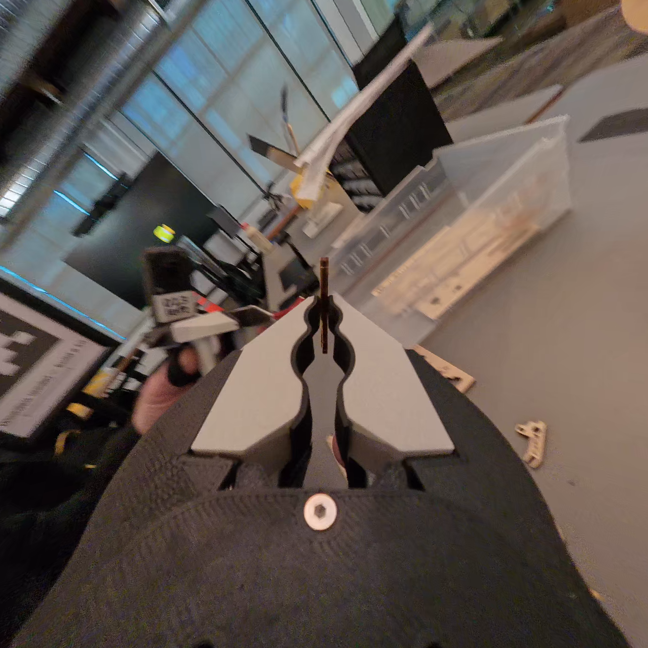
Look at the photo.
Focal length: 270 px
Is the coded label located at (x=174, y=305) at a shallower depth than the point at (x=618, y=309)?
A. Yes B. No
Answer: B. No
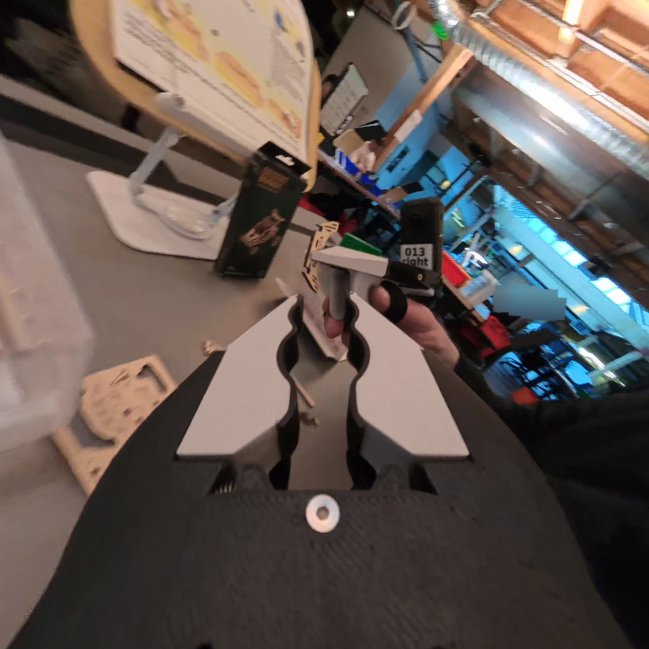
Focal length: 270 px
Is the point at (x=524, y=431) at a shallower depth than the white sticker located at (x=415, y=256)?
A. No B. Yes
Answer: A. No
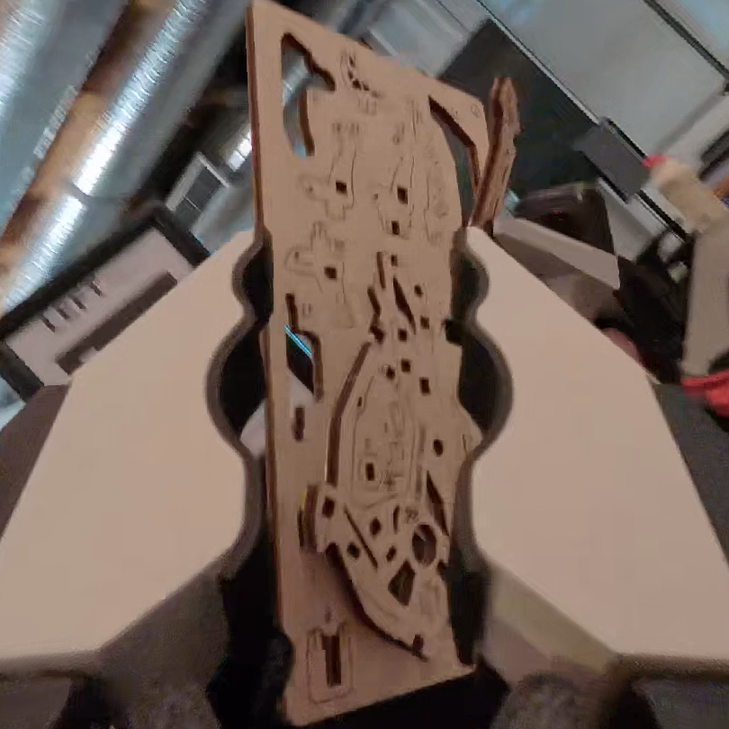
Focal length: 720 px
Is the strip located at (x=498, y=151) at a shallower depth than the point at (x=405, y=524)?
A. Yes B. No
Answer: B. No
